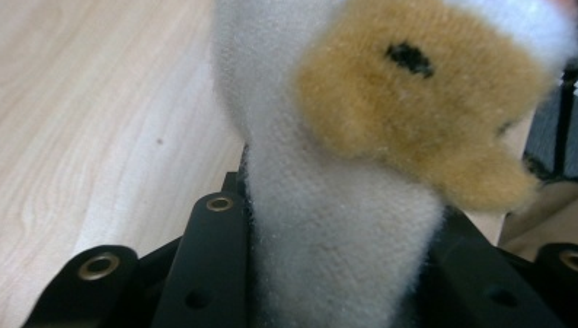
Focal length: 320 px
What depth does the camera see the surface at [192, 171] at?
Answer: 20.6 centimeters
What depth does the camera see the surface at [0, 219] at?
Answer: 18.6 centimeters
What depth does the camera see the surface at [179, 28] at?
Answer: 23.4 centimeters
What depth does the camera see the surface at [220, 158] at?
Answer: 21.0 centimeters
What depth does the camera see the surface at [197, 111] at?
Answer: 21.8 centimeters
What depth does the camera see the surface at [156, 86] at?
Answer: 22.0 centimeters
